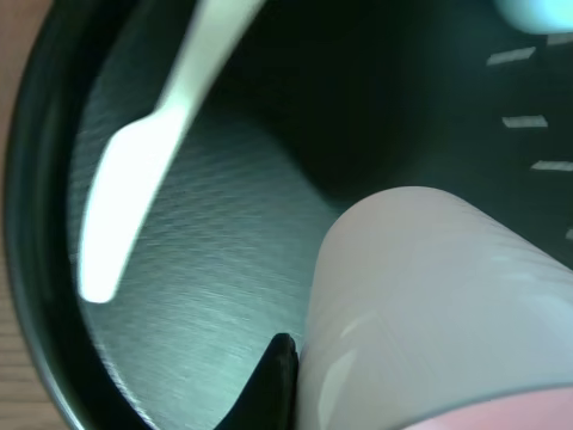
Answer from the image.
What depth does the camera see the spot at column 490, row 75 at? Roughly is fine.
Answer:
19 cm.
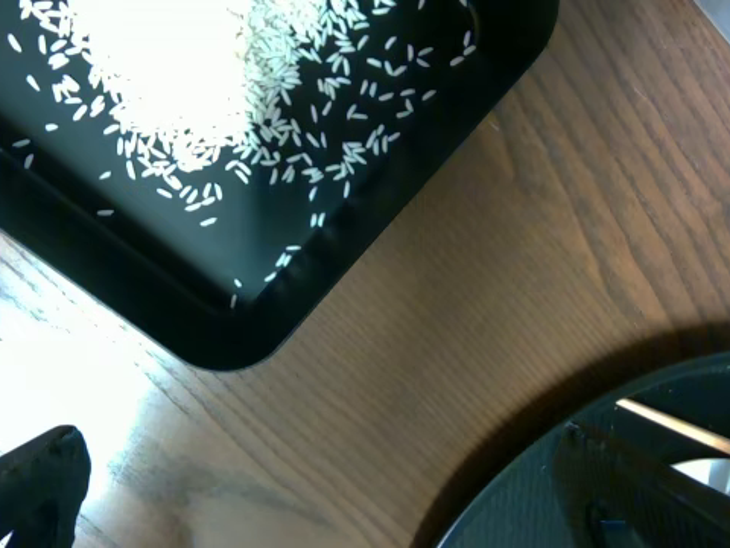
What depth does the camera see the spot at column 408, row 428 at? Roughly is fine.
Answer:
25 cm.
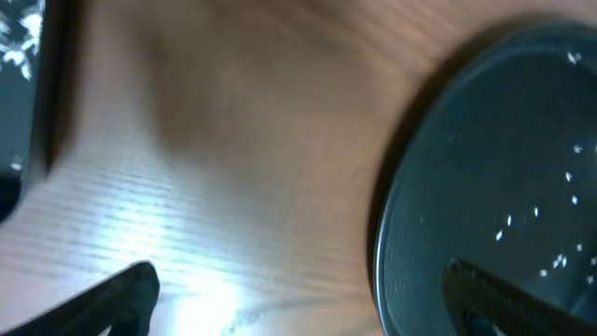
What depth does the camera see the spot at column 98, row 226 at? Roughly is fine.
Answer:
18 cm.
